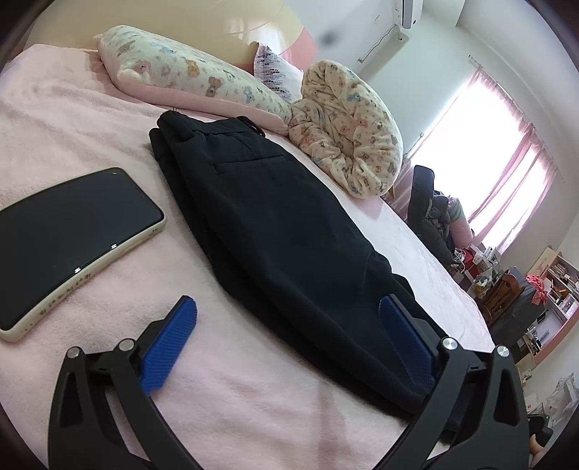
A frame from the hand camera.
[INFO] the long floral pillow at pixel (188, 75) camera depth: 27.1 cm.
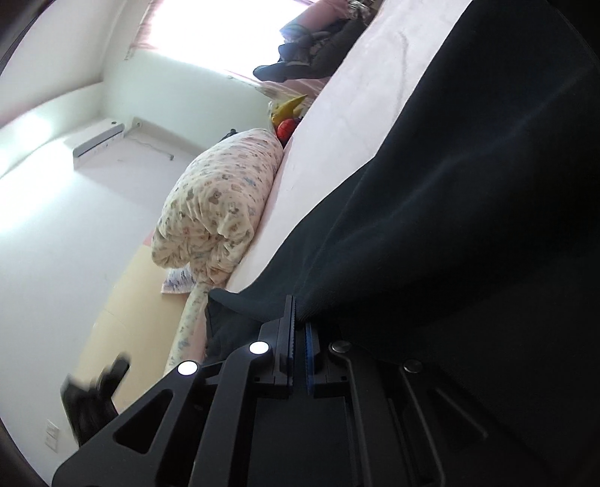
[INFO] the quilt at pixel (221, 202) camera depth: 60.8 cm.
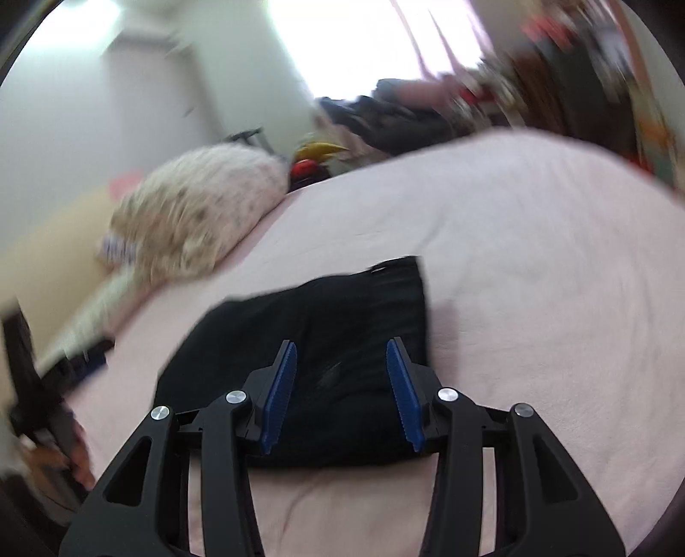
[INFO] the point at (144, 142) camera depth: 131.3 cm.
